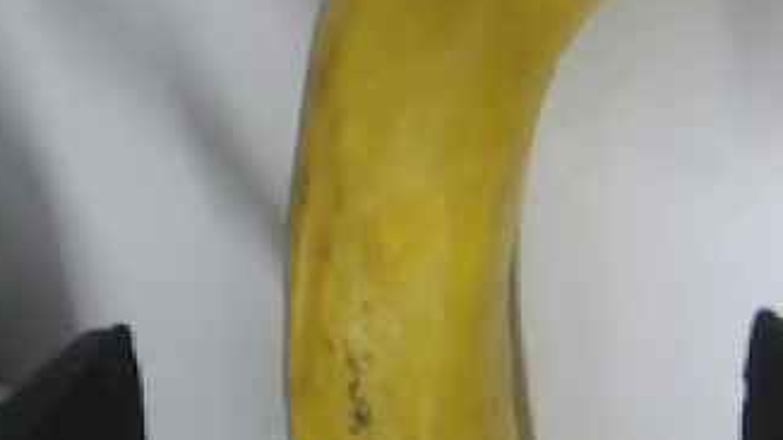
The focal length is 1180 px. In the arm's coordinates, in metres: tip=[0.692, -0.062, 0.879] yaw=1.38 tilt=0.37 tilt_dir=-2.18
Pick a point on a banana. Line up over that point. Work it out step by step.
Banana: at (469, 232)
Spot straight below the gripper: (587, 194)
Error right in the picture ≈ -0.010 m
Error up in the picture ≈ 0.003 m
Picture right, in the arm's axes = (cos(yaw), sin(yaw)) = (cos(1.38), sin(1.38)) = (0.190, 0.982)
Picture up, in the arm's axes = (-sin(yaw), cos(yaw)) = (-0.982, 0.190)
Move = error right * picture right + error up * picture up = -0.010 * (0.190, 0.982) + 0.003 * (-0.982, 0.190) = (-0.005, -0.009) m
Goal = tip + move = (0.692, -0.062) + (-0.005, -0.009) = (0.687, -0.071) m
Distance to move = sqrt((-0.005)^2 + (-0.009)^2) = 0.010 m
Lined up to begin with (within 0.02 m)? 0.010 < 0.02, so yes
